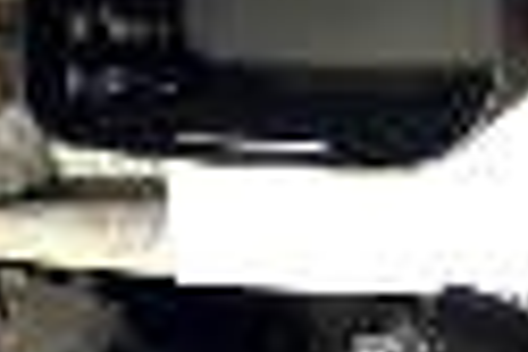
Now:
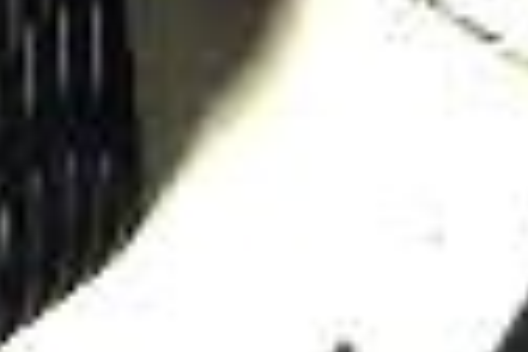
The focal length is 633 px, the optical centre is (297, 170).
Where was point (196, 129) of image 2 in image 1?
out of view
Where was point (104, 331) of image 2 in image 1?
[488, 146]
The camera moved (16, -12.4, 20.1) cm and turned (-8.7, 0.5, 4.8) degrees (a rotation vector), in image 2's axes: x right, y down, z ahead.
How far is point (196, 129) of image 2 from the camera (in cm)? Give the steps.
Same point in image 1: out of view, so can't triangulate
Estimated depth ≈ 13.0 cm
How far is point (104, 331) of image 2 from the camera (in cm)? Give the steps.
Same point in image 1: (488, 146)
Lens distortion: too large to triangulate
Estimated depth ≈ 16.6 cm
